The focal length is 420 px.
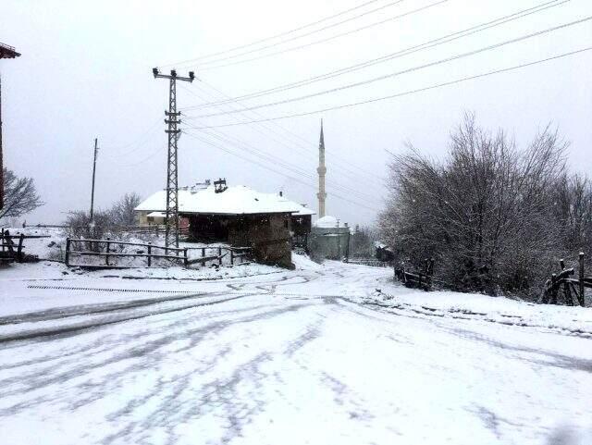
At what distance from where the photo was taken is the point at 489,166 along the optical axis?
17.3 meters

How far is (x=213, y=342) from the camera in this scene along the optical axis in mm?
6875

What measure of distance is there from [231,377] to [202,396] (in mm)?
658

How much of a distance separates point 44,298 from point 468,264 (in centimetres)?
1512

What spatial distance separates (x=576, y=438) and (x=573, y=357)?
3433 millimetres

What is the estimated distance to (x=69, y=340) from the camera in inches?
270

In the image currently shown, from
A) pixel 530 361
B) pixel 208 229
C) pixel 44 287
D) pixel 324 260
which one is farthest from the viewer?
pixel 324 260

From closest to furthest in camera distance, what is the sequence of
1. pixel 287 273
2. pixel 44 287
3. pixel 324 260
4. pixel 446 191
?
1. pixel 44 287
2. pixel 446 191
3. pixel 287 273
4. pixel 324 260

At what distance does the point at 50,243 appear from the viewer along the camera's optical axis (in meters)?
23.0

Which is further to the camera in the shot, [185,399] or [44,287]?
[44,287]

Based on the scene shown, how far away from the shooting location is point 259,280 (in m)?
20.5

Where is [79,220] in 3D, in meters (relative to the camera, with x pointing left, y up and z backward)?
(15.14, 0.13, -29.28)

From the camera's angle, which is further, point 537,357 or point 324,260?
point 324,260

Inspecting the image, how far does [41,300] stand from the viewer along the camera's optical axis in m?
11.2

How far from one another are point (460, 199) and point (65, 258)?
17666 millimetres

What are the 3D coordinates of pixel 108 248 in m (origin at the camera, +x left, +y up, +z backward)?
(8.95, -1.24, -20.03)

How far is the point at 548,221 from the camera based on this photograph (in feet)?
57.5

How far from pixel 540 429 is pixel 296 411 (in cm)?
231

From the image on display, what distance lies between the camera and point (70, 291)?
42.8 ft

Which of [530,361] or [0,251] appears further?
[0,251]

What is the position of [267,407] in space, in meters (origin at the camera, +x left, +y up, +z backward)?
(0.29, -1.88, -4.27)

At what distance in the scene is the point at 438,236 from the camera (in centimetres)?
1961

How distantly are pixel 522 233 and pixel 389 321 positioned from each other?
9.80 m
